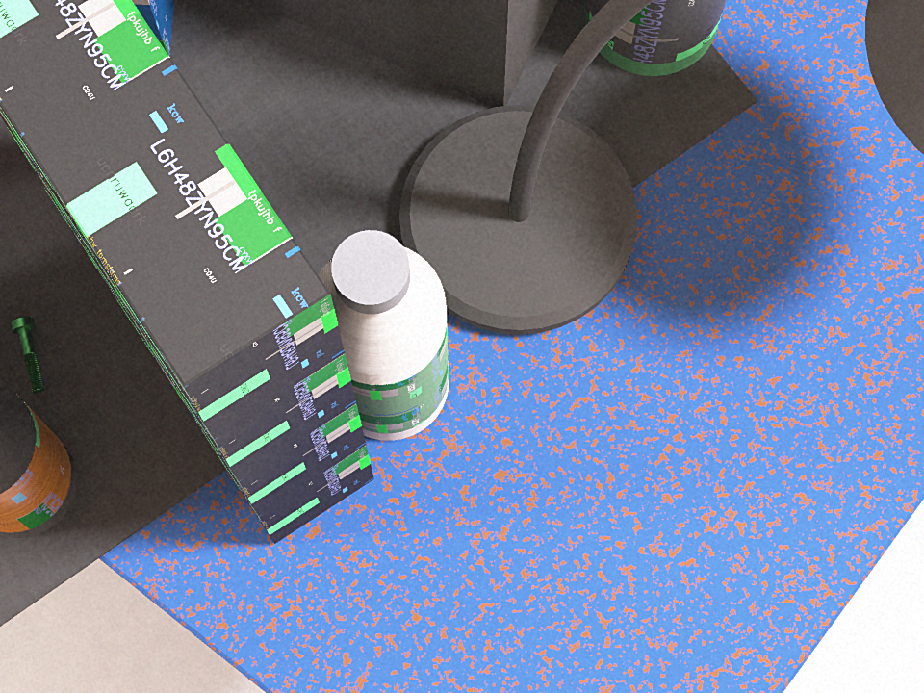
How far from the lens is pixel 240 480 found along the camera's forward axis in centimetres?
75.6

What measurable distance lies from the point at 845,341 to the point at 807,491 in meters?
0.076

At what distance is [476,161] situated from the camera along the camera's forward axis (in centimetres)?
92.8

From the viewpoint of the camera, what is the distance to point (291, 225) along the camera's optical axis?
3.080 ft

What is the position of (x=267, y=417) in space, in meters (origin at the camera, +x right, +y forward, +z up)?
(-0.070, 0.700, -0.025)

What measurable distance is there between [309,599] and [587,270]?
0.656 feet

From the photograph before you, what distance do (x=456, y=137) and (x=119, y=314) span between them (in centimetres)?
18.2

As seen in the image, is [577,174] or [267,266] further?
[577,174]

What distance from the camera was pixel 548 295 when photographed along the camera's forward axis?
91.0 centimetres

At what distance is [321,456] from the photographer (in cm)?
80.3

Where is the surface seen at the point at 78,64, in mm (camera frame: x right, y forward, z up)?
(-126, 638, 92)

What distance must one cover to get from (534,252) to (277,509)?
0.179 m

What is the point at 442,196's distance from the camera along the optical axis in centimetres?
92.4

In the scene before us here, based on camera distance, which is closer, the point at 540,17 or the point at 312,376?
the point at 312,376

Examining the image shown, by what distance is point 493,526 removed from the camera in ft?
2.960

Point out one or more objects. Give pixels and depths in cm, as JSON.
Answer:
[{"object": "bottle", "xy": [390, 333], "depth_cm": 77.2}, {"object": "box", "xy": [187, 250], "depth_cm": 62.1}]

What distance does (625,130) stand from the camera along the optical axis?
0.951m

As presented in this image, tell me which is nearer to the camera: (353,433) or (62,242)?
(353,433)
